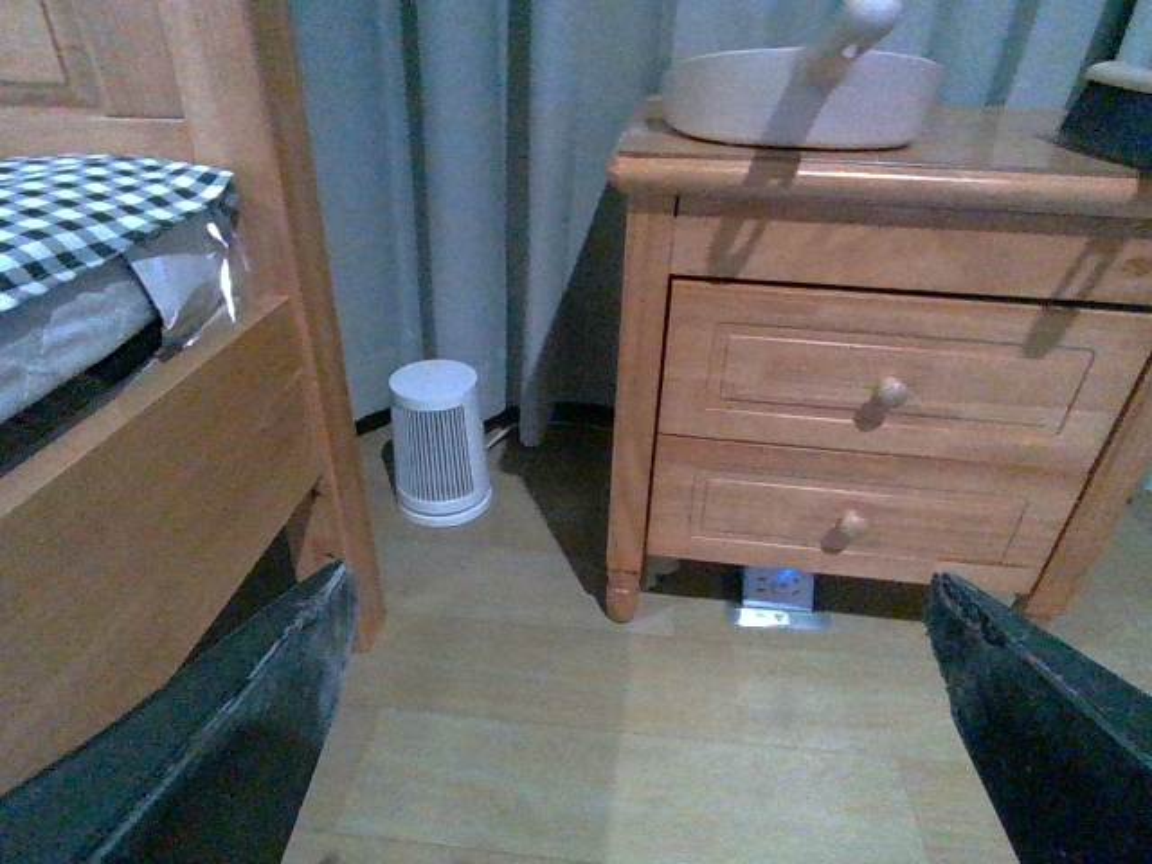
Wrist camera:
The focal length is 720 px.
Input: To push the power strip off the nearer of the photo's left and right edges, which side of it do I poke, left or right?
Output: Left.
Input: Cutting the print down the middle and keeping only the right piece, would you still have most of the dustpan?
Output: Yes.
